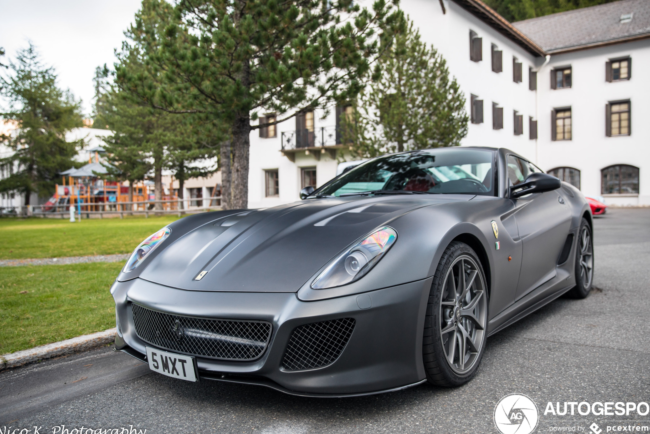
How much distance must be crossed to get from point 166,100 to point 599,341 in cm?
693

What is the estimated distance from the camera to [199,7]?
8.47m

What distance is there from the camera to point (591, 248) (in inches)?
181

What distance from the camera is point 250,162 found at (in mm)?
26092

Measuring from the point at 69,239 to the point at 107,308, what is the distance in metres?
9.01

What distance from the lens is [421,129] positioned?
1564 centimetres

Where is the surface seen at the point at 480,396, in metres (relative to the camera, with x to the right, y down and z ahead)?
(0.74, 0.85, 2.34)

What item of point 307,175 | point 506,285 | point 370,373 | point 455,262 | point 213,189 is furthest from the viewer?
point 213,189

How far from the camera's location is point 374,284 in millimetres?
2088

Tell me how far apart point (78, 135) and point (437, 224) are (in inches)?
1709

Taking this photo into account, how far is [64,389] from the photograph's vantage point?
2627 millimetres

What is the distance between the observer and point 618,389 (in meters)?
2.35

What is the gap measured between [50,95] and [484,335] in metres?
39.6

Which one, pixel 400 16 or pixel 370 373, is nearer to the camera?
pixel 370 373

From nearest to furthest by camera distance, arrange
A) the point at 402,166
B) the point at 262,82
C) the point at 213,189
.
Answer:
the point at 402,166 < the point at 262,82 < the point at 213,189

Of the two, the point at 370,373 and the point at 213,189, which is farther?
the point at 213,189

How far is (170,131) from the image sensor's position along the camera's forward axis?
31240 mm

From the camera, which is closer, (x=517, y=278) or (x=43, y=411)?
(x=43, y=411)

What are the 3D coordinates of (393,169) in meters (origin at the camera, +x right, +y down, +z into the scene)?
(0.52, -0.36, 3.73)

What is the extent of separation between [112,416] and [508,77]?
2760 cm

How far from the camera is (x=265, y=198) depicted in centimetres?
2593

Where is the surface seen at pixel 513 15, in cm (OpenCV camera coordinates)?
(1585, -1693, 4138)

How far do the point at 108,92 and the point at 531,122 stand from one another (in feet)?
83.5
